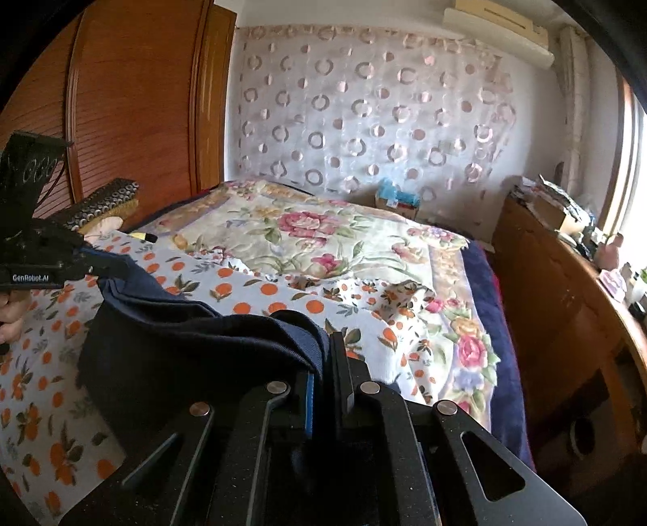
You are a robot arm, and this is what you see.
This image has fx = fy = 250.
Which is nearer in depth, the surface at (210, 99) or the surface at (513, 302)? surface at (210, 99)
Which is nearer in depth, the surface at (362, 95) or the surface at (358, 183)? surface at (362, 95)
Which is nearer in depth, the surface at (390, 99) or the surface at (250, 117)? surface at (390, 99)
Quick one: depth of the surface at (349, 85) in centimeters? 144
